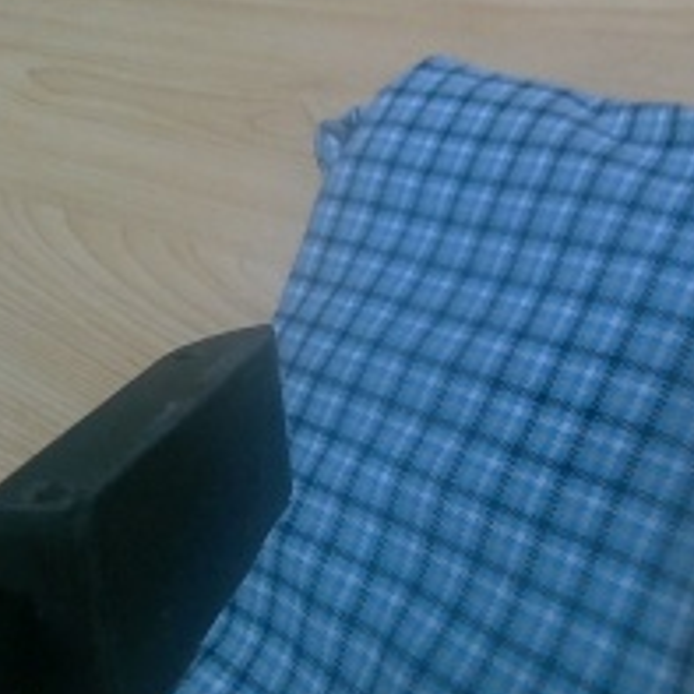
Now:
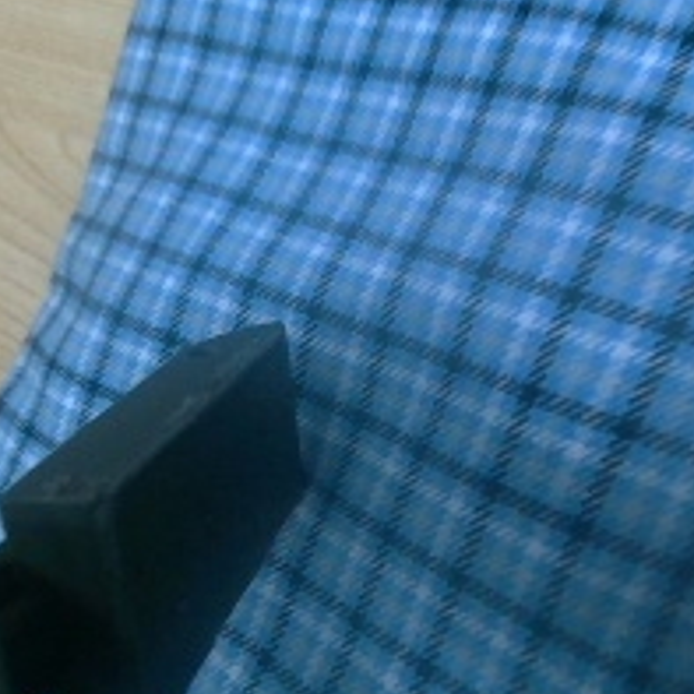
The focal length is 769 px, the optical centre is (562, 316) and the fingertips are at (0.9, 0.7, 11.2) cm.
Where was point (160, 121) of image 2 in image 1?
[344, 254]
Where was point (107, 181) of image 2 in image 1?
[303, 291]
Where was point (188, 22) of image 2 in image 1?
[365, 192]
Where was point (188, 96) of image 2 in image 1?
[364, 239]
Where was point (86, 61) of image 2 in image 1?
[257, 207]
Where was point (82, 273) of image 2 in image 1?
[289, 350]
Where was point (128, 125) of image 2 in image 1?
[320, 255]
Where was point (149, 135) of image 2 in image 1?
[336, 262]
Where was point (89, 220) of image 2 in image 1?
[291, 316]
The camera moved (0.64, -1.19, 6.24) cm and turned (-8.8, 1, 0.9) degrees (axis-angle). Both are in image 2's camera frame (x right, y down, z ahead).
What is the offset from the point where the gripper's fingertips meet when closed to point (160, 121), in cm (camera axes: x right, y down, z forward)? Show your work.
Match in image 1: (344, 254)
Lens distortion: small
Without the rotation = (344, 254) rotated by (8.8, -1, -0.9) degrees = (322, 136)
Parallax in x = 322 - 160 = 162 px
Pixels from centre = 322 - 562 = -240 px
Depth = (focal length × move right - pixels from centre × move ahead) / parallax = (769 × 0.64 - (-240) × 6.24) / 162 = (492.16 - (-1497.6)) / 162 = 1989.76 / 162 = 12.3 cm
Right of the camera = (x - centre x) × depth / focal length = (160 - 562) × 12.3 / 769 = -6.4 cm
Down from the camera = (y - centre y) × depth / focal length = (121 - 316) × 12.3 / 769 = -3.1 cm
Offset = (right, down, depth) - fingertips = (-6.4, -3.1, 12.3) - (0.9, 0.7, 11.2) = (-7.3, -3.8, 1.1) cm
Would closing now pinch that exact spot? no
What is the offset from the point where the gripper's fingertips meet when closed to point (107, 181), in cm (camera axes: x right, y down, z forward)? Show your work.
Match in image 1: (303, 291)
Lens distortion: small
Without the rotation = (303, 291) rotated by (8.8, -1, -0.9) degrees = (282, 175)
Parallax in x = 282 - 107 = 175 px
Pixels from centre = 282 - 562 = -280 px
Depth = (focal length × move right - pixels from centre × move ahead) / parallax = (769 × 0.64 - (-280) × 6.24) / 175 = (492.16 - (-1747.2)) / 175 = 2239.36 / 175 = 12.8 cm
Right of the camera = (x - centre x) × depth / focal length = (107 - 562) × 12.8 / 769 = -7.6 cm
Down from the camera = (y - centre y) × depth / focal length = (181 - 316) × 12.8 / 769 = -2.2 cm
Offset = (right, down, depth) - fingertips = (-7.6, -2.2, 12.8) - (0.9, 0.7, 11.2) = (-8.5, -2.9, 1.6) cm
Would closing now pinch that exact spot? no
